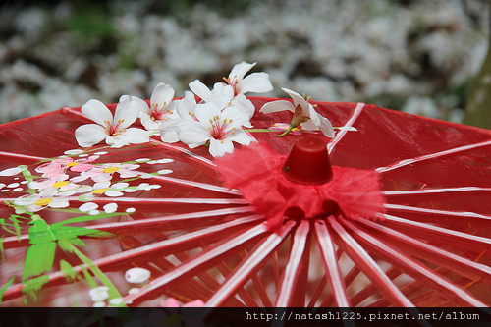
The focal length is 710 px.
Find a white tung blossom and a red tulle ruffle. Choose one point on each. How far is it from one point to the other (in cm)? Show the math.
White tung blossom: at (215, 129), depth ≈ 44.9 cm
Red tulle ruffle: at (297, 195), depth ≈ 38.0 cm
Gap in the image plane ≈ 6.1 cm
Depth gap = 44.9 - 38.0 = 6.9 cm
Straight-line distance = √(gap in the image plane² + depth gap²) = √(6.1² + 6.9²) = 9.2 cm
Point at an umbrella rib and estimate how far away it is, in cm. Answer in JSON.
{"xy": [155, 200], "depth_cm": 39.9}
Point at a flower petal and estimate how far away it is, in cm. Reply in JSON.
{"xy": [255, 83], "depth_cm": 50.0}
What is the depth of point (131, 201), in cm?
39.6
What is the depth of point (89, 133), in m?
0.469
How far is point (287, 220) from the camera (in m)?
0.380
